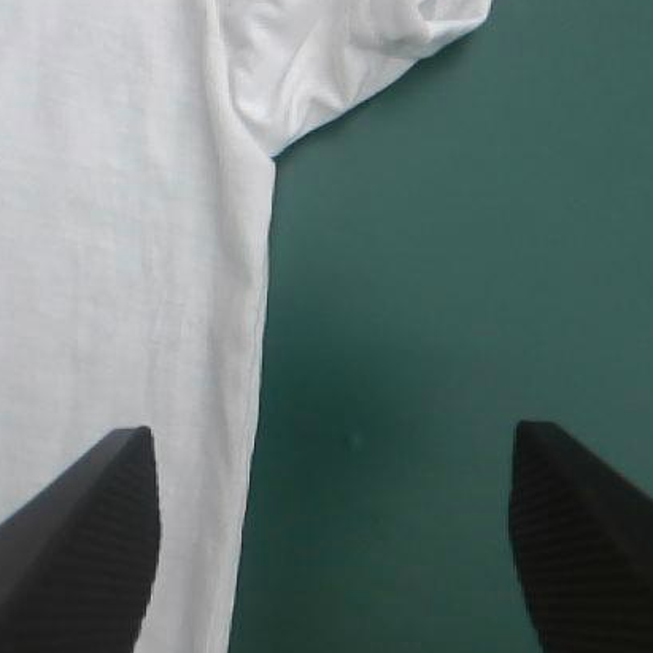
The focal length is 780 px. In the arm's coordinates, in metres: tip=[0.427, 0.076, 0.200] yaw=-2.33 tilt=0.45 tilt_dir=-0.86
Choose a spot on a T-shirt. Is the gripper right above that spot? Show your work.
T-shirt: pixel (53, 112)
Where the gripper would land: (301, 414)
Gap right in the picture ≈ -0.076 m
Gap up in the picture ≈ 0.089 m
Picture right, in the arm's axes = (cos(yaw), sin(yaw)) = (cos(-2.33), sin(-2.33)) = (-0.688, -0.725)
Picture up, in the arm's axes = (-sin(yaw), cos(yaw)) = (0.725, -0.688)
Move = gap right × picture right + gap up × picture up = -0.076 × (-0.688, -0.725) + 0.089 × (0.725, -0.688) = (0.117, -0.006) m
Target = tip + move = (0.427, 0.076) + (0.117, -0.006) = (0.544, 0.070) m
Length of the move = √(0.117² + (-0.006)²) = 0.117 m
Lined up (within 0.02 m)? 0.117 ≥ 0.02, so no
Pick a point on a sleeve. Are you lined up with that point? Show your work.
Sleeve: pixel (328, 13)
Where the gripper would land: (301, 414)
Gap right in the picture ≈ 0.006 m
Gap up in the picture ≈ 0.123 m
Picture right, in the arm's axes = (cos(yaw), sin(yaw)) = (cos(-2.33), sin(-2.33)) = (-0.688, -0.725)
Picture up, in the arm's axes = (-sin(yaw), cos(yaw)) = (0.725, -0.688)
Move = gap right × picture right + gap up × picture up = 0.006 × (-0.688, -0.725) + 0.123 × (0.725, -0.688) = (0.085, -0.089) m
Target = tip + move = (0.427, 0.076) + (0.085, -0.089) = (0.512, -0.013) m
Length of the move = √(0.085² + (-0.089)²) = 0.123 m
Lined up (within 0.02 m)? 0.123 ≥ 0.02, so no
